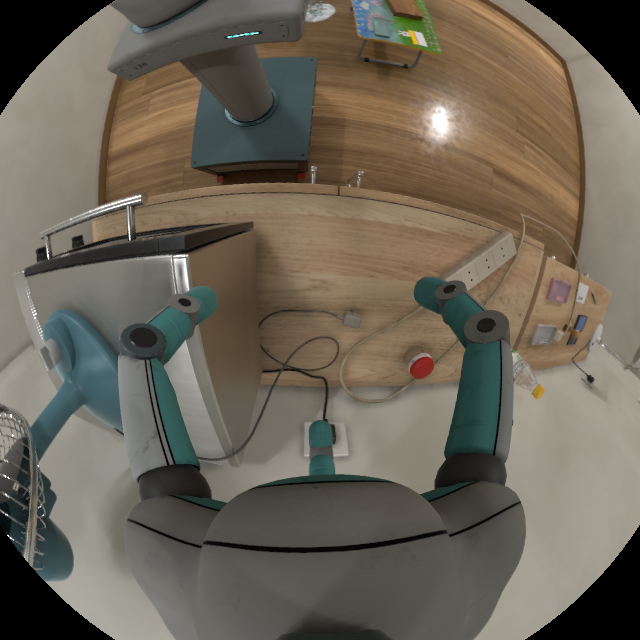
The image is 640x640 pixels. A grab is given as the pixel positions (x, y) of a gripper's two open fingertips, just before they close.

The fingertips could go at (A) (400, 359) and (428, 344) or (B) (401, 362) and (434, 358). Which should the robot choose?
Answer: B

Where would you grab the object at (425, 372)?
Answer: [[403, 371], [432, 351]]

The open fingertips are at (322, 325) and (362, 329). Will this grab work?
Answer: No

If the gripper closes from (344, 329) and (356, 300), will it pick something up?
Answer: Yes

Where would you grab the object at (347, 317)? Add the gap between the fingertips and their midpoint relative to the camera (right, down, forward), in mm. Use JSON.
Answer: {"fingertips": [[343, 327], [354, 301]], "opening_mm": 60, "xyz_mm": [58, -10, 457]}

